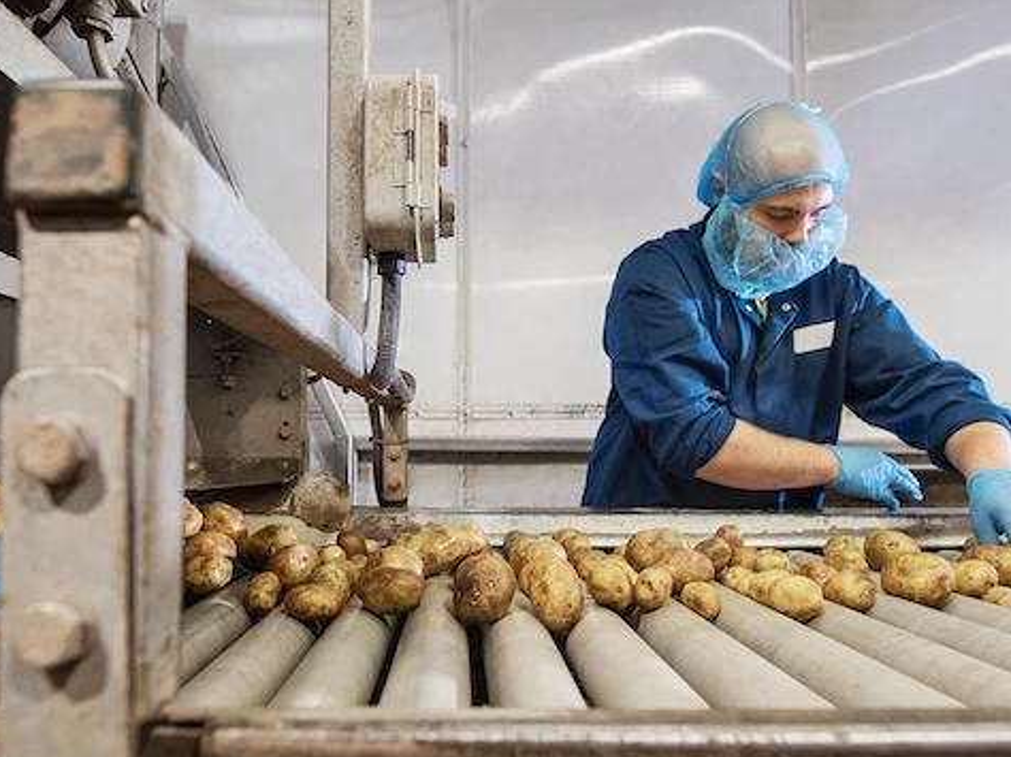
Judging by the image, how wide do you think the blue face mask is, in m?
0.16
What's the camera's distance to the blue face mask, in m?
1.71
